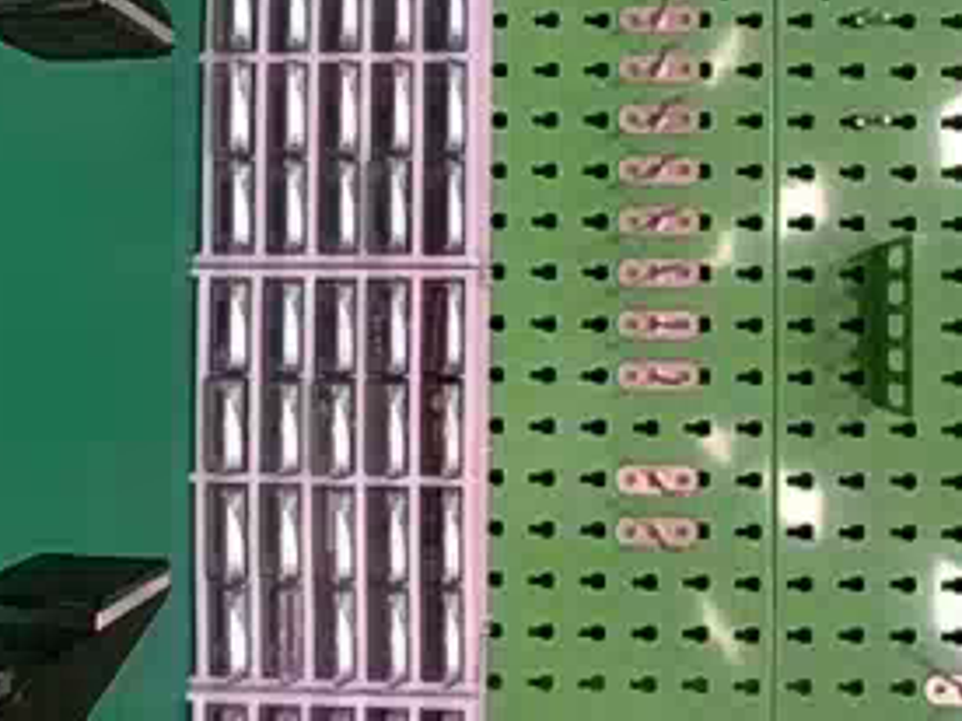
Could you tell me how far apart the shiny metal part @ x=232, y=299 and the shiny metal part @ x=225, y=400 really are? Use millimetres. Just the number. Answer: 79
